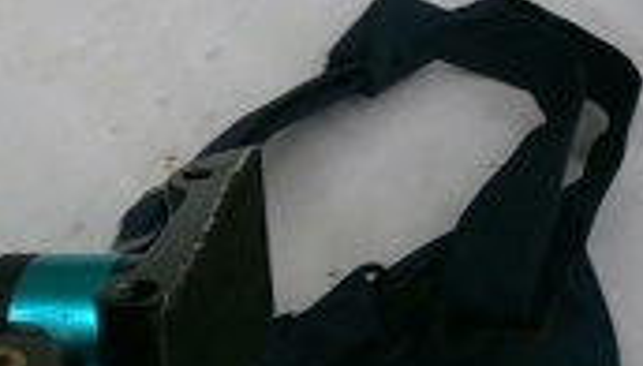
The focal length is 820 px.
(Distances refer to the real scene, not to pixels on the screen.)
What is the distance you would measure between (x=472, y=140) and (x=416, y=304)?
0.143 feet

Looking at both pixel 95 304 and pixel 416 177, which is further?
pixel 416 177

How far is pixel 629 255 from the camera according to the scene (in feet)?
0.47

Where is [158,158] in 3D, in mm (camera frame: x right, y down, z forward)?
(-32, -5, 168)

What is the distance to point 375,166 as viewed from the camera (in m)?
0.16

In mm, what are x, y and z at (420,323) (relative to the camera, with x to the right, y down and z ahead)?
(16, 22, 129)

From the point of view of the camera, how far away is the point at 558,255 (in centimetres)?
13.4

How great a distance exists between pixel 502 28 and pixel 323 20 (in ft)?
0.14

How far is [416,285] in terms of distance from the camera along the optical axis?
0.13 meters

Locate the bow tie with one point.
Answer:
[487, 289]

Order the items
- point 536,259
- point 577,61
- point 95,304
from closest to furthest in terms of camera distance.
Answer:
point 95,304
point 536,259
point 577,61

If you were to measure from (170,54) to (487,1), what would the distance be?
70 mm

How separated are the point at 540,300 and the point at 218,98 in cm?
8.1

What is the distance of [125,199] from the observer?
165 mm

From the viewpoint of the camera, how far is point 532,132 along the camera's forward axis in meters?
0.15

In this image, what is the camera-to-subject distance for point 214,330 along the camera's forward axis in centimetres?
8.2

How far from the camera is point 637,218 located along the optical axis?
147mm

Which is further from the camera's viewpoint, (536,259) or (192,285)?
(536,259)
